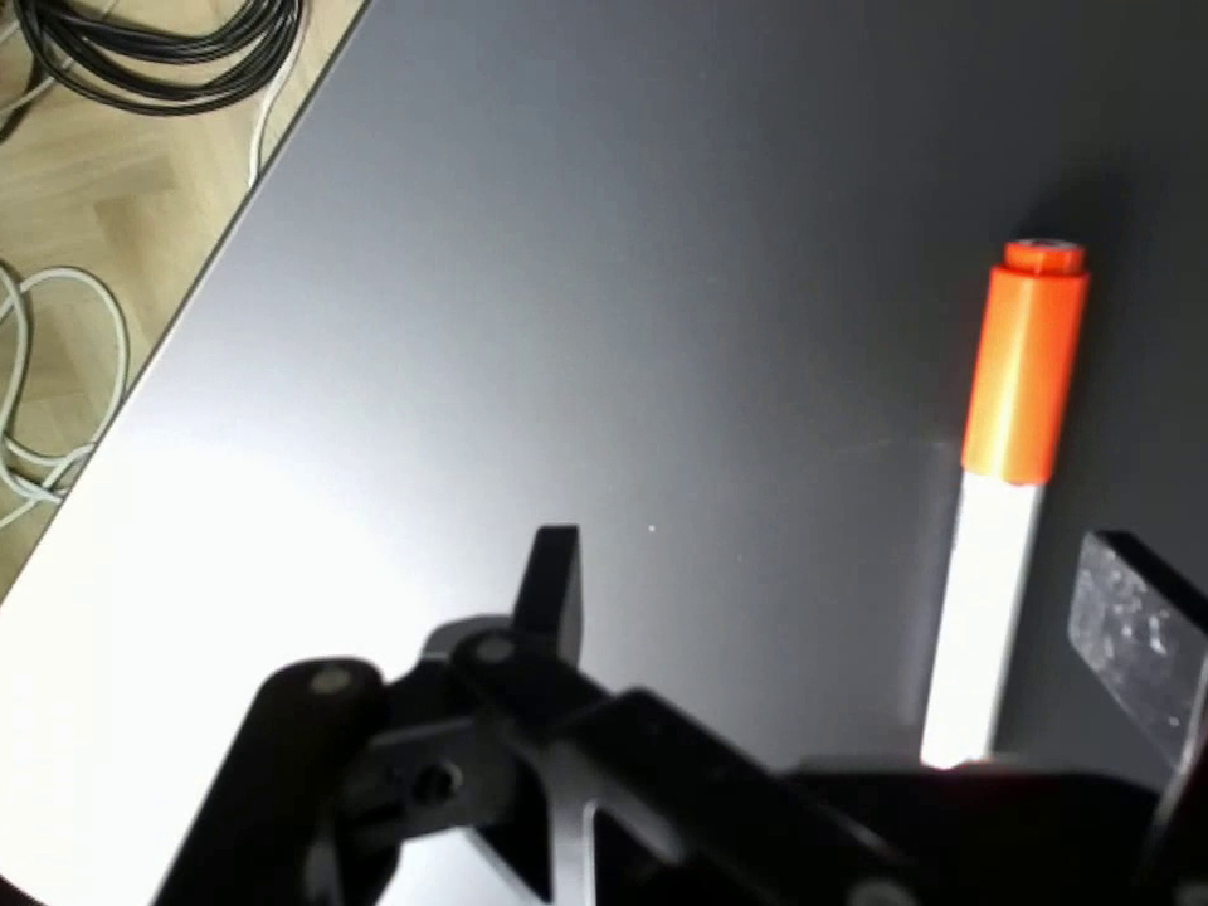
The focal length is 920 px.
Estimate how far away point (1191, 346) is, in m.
0.203
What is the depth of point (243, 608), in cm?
23.4
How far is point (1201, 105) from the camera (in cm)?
18.5
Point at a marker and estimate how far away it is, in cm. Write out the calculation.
Position in the image: (1002, 505)
Edge pixels: (958, 496), (1040, 510)
Apparent size = √((1040 − 958)² + (510 − 496)²) = 83 px
Real size ≈ 1.7 cm
Distance = focal length × real size ÷ apparent size = 920 × 1.7 ÷ 83 = 18.8 cm
